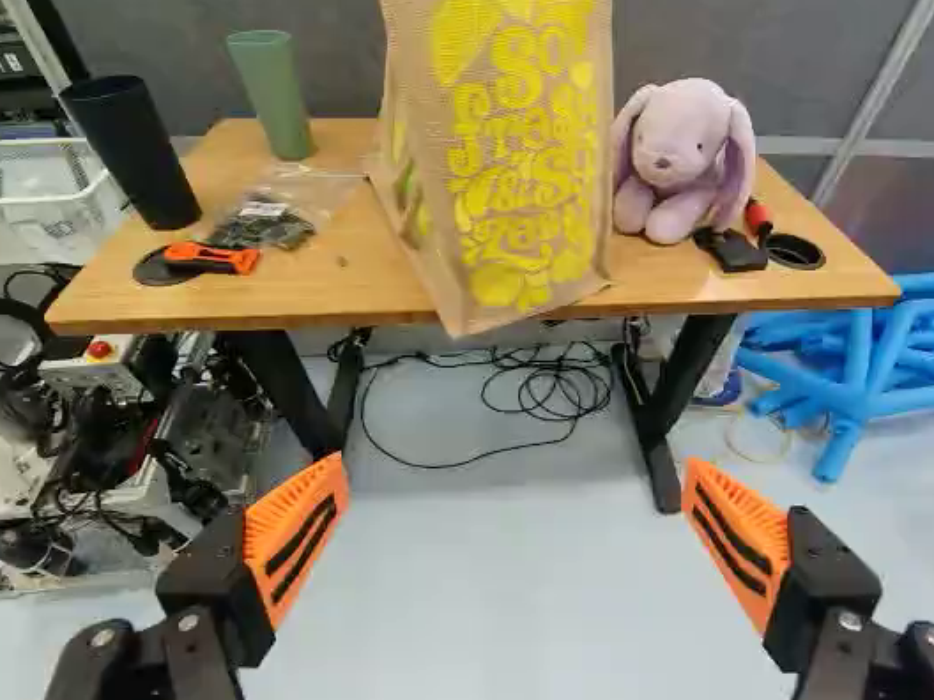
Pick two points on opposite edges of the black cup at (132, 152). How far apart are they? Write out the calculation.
Physical size: about 8.0 cm
Endpoints: (109, 168), (164, 131)
Size in pixels = sqrt((164 - 109)^2 + (168 - 131)^2) = 66 px
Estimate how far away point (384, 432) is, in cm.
121.4
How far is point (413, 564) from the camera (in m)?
0.981
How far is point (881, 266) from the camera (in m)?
1.379
